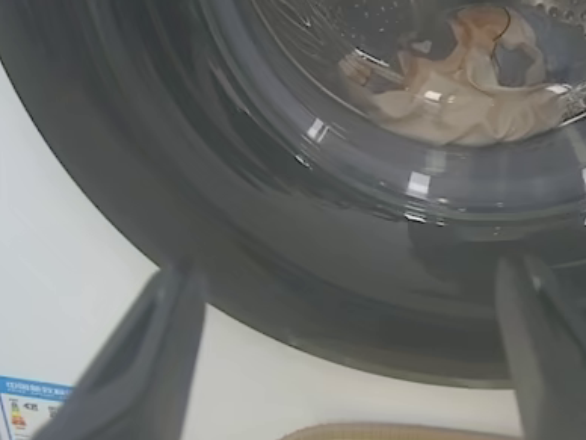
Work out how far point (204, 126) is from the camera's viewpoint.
39.0 centimeters
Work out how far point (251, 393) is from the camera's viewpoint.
51.9 centimeters
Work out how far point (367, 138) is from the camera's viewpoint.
43.4 centimeters
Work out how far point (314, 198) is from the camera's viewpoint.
40.3 centimeters
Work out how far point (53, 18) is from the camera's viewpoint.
35.6 centimeters
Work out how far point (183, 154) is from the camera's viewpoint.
39.2 centimeters
